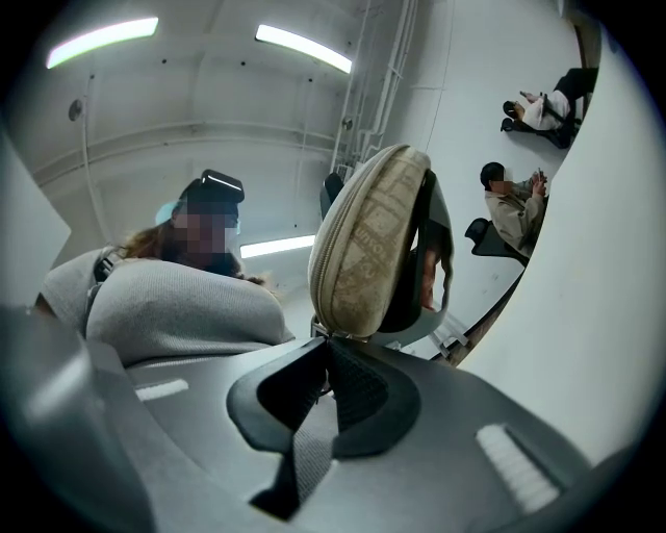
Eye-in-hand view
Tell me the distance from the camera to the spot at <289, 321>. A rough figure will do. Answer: 9 ft
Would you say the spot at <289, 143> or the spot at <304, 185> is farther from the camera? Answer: the spot at <304, 185>
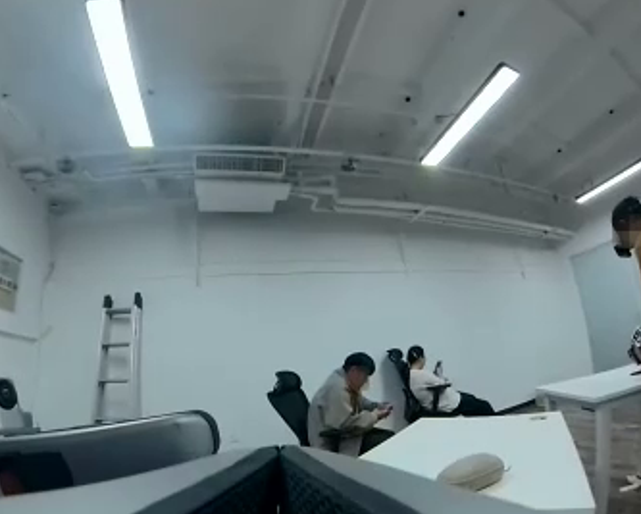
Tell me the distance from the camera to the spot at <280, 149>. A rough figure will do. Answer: 8 ft
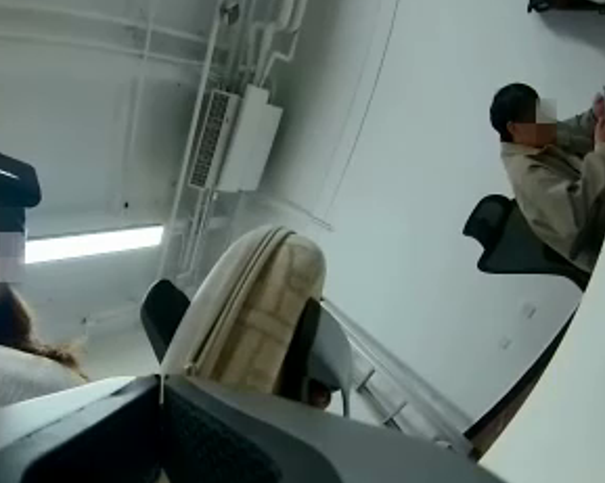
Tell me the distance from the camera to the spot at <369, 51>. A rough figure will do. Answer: 8 ft
